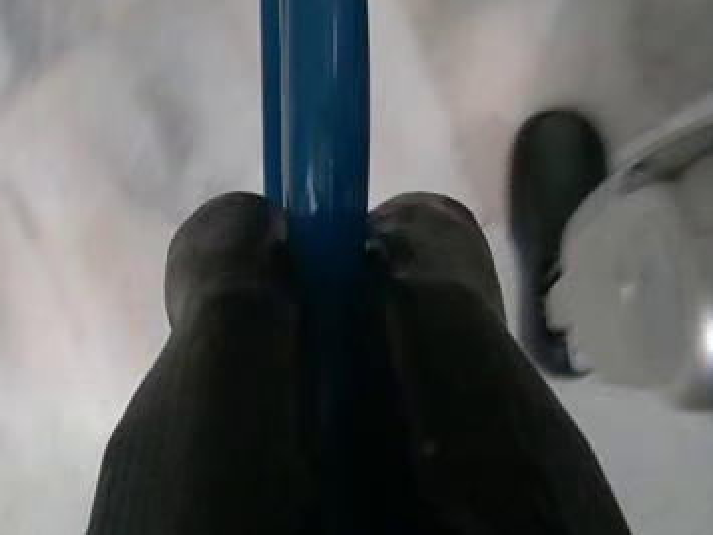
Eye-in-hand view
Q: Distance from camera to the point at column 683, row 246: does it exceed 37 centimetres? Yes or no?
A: no
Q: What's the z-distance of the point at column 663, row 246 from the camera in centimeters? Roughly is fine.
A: approximately 29 centimetres
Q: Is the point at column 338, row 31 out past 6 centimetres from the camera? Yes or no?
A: yes
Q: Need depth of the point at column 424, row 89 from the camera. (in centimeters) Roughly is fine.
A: approximately 59 centimetres
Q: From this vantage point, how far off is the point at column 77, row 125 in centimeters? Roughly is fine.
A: approximately 62 centimetres
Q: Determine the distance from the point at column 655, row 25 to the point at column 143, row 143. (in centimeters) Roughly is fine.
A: approximately 38 centimetres
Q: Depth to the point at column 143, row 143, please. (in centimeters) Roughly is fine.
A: approximately 62 centimetres
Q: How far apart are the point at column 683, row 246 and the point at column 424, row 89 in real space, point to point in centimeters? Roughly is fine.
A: approximately 34 centimetres
